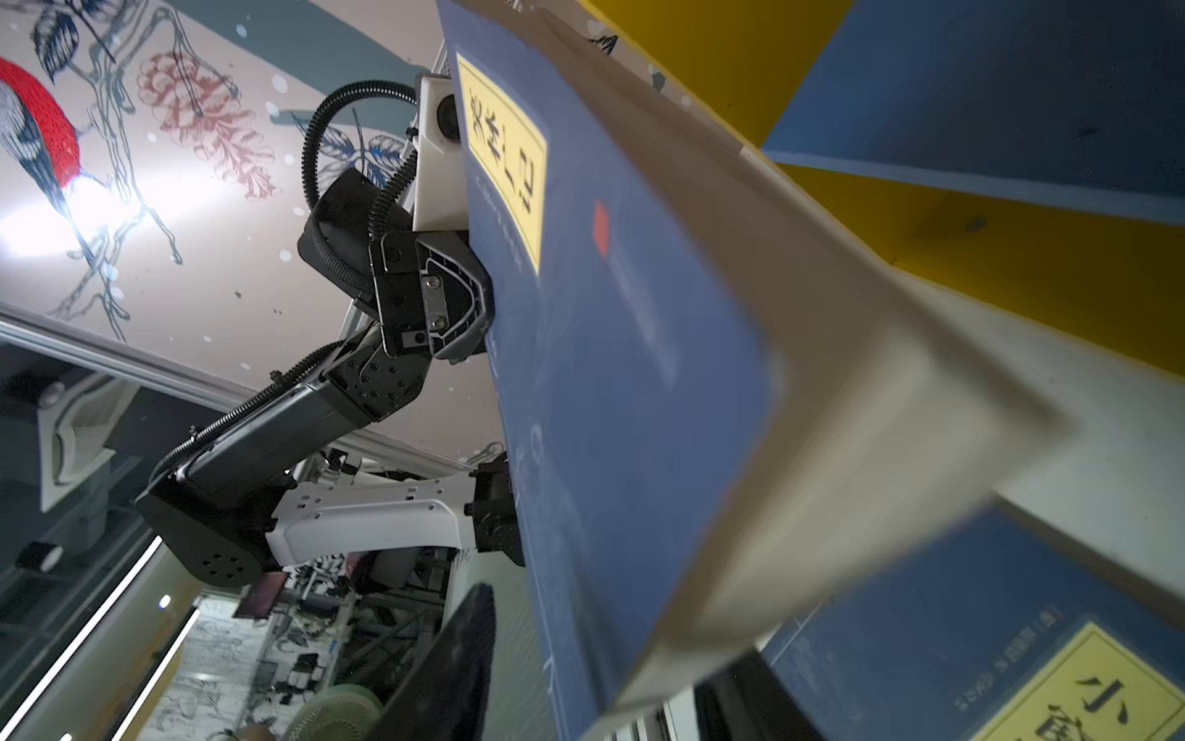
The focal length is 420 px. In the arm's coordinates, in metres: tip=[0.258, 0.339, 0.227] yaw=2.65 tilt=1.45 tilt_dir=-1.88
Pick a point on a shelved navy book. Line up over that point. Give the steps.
Shelved navy book: at (981, 644)
Going straight down, the gripper lands at: (999, 732)
Offset right in the picture ~ 0.011 m, ignoring height (the point only appears left of the landing spot because of the viewpoint)
Offset up in the picture ~ 0.026 m
Picture right, in the arm's axes = (cos(yaw), sin(yaw)) = (cos(2.65), sin(2.65)) = (-0.882, 0.472)
Picture up, in the arm's axes = (-sin(yaw), cos(yaw)) = (-0.472, -0.882)
Move = offset right * picture right + offset up * picture up = 0.011 * (-0.882, 0.472) + 0.026 * (-0.472, -0.882) = (-0.022, -0.018) m
Goal = tip + move = (0.258, 0.339) + (-0.022, -0.018) = (0.236, 0.321) m
Length of the move = sqrt((-0.022)**2 + (-0.018)**2) = 0.028 m
Already lined up (within 0.02 m)? 0.028 >= 0.02, so no
